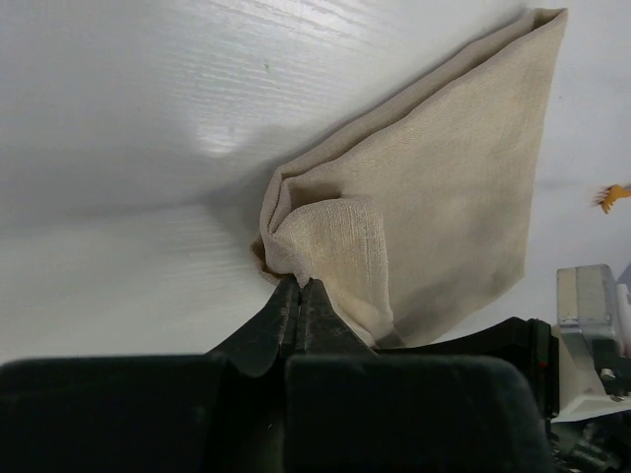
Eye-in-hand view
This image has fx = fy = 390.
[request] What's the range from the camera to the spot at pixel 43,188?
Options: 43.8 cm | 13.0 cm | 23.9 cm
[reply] 13.0 cm
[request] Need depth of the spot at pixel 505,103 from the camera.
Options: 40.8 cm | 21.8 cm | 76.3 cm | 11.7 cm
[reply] 21.8 cm
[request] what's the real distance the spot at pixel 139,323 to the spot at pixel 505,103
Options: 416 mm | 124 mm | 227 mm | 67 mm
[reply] 227 mm
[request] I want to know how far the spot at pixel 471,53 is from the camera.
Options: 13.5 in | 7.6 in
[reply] 7.6 in
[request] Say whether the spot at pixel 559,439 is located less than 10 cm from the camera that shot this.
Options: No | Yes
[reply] No
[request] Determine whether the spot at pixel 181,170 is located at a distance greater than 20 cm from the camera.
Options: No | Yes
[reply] No
